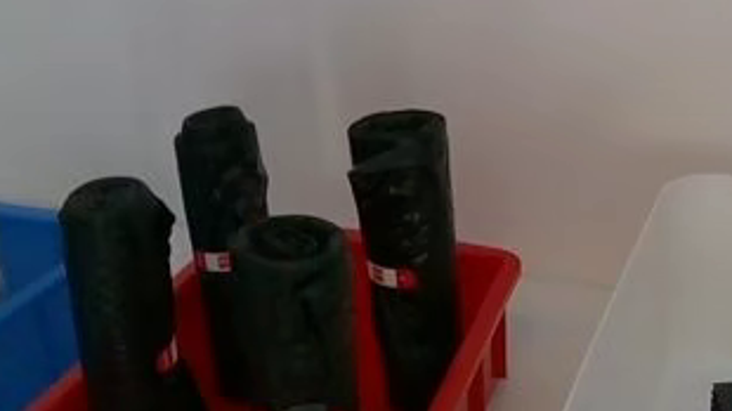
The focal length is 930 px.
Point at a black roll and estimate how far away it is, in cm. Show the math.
Location: (400, 149)
Endpoints: (369, 267), (454, 260)
Span in the image = √((454 - 369)² + (267 - 260)²) = 85 px
Physical span ≈ 4.2 cm
Distance = focal length · physical span / span in the image = 930 · 4.2 / 85 = 46.0 cm
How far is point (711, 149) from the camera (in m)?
0.567
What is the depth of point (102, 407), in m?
0.387
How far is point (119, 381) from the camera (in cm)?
38.2
